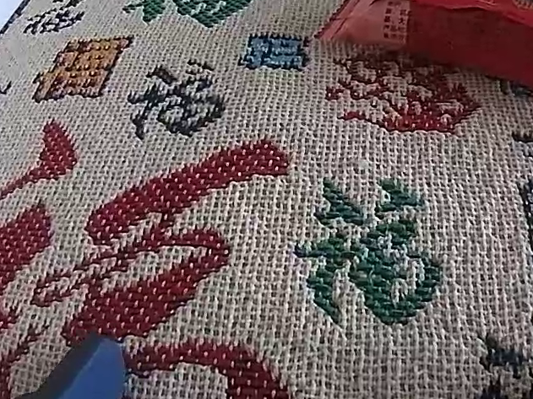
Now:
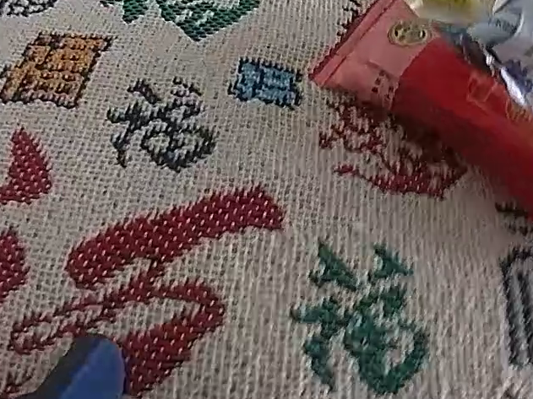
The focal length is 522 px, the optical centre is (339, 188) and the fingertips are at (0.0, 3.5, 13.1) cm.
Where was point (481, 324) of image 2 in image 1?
[500, 249]
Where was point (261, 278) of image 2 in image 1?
[266, 220]
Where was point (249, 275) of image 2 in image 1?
[255, 217]
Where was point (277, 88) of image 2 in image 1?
[285, 54]
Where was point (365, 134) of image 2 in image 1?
[372, 83]
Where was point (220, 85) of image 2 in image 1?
[231, 60]
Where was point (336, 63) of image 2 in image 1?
[339, 24]
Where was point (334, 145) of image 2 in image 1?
[340, 96]
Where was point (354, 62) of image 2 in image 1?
[353, 18]
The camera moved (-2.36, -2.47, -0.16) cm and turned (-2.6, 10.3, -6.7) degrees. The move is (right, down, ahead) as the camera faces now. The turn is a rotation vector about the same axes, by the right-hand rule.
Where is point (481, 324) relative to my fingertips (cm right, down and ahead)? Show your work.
Match in image 1: (500, 249)
Lens distortion: small
Corrected for the turn = (500, 249) rotated by (2.6, -10.3, 6.7) degrees = (395, 236)
Disparity in y = 236 - 324 = -88 px
Pixels from centre = 236 - 188 = 48 px
Depth = (focal length * move down - pixels from centre * move ahead) / disparity = (522 * (-2.47) - 48 * (-0.16)) / (-88) = (-1289.34 - (-7.68)) / (-88) = -1281.66 / (-88) = 14.6 cm
Right of the camera: about 4.1 cm
Down from the camera: about 4.0 cm
From the fingertips = (right, down, depth) - fingertips = (4.1, 4.0, 14.6) - (0.0, 3.5, 13.1) = (4.1, 0.5, 1.5) cm
Between the fingers? maybe
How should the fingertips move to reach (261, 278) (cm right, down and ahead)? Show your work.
Match in image 1: (266, 220)
Lens distortion: small
Corrected for the turn = (266, 220) rotated by (2.6, -10.3, 6.7) degrees = (165, 182)
Disparity in x = 165 - 261 = -96 px
Pixels from centre = 165 - 339 = -174 px
Depth = (focal length * move right - pixels from centre * move ahead) / disparity = (522 * (-2.36) - (-174) * (-0.16)) / (-96) = (-1231.92 - 27.84) / (-96) = -1259.76 / (-96) = 13.1 cm
Right of the camera = (x - centre x) * depth / focal length = (261 - 339) * 13.1 / 522 = -2.0 cm
Down from the camera = (y - centre y) * depth / focal length = (278 - 188) * 13.1 / 522 = 2.3 cm
From the fingertips = (right, down, depth) - fingertips = (-2.0, 2.3, 13.1) - (0.0, 3.5, 13.1) = (-2.0, -1.2, 0.0) cm
Between the fingers? maybe
